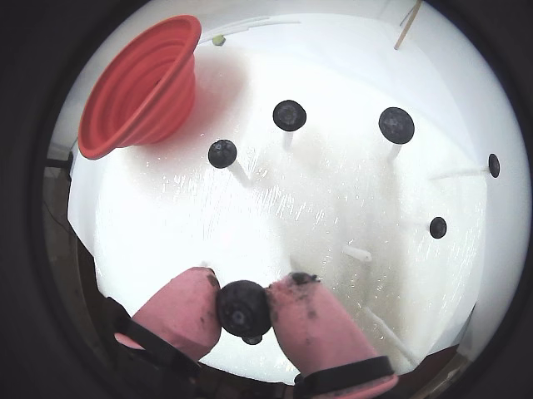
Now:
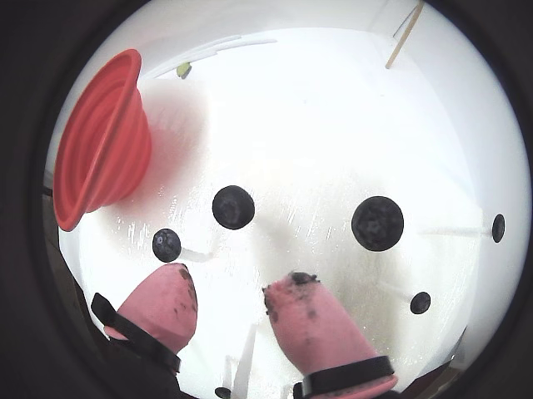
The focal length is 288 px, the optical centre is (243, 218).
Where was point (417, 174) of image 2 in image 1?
[445, 99]
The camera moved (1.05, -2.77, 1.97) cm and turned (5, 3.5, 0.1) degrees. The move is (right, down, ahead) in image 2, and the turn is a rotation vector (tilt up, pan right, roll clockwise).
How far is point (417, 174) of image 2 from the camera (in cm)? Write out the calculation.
Match in image 1: (445, 99)
Lens distortion: small
Without the rotation = (445, 99) rotated by (-5, -3.5, -0.1) degrees = (414, 131)
Parallax in y = 131 - 174 = -43 px
Pixels from centre = 131 - 218 = -87 px
Depth = (focal length * move down - pixels from centre * move ahead) / parallax = (288 * (-2.77) - (-87) * 1.97) / (-43) = (-797.76 - (-171.39)) / (-43) = -626.37 / (-43) = 14.6 cm
